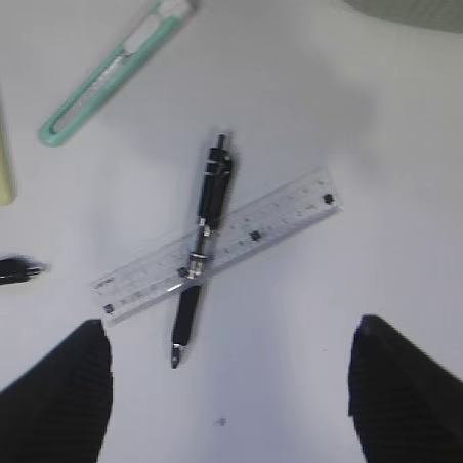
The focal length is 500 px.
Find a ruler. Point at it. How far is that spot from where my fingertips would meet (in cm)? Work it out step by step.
Where the fingertips would meet: at (226, 332), depth ≈ 12.1 cm
Ruler: at (307, 200), depth ≈ 30.4 cm
Ahead = object depth − fingertip depth = 30.4 − 12.1 = 18.3 cm
Right of the fingertips ≈ 4.7 cm
Down from the fingertips ≈ -4.2 cm
Distance = √(ahead² + right² + down²) = √(18.3² + 4.7² + (-4.2)²) = 19.4 cm
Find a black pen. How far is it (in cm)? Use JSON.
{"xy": [219, 164], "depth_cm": 30.2}
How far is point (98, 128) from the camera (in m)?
0.321
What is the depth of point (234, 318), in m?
0.315
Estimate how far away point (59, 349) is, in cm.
10.0
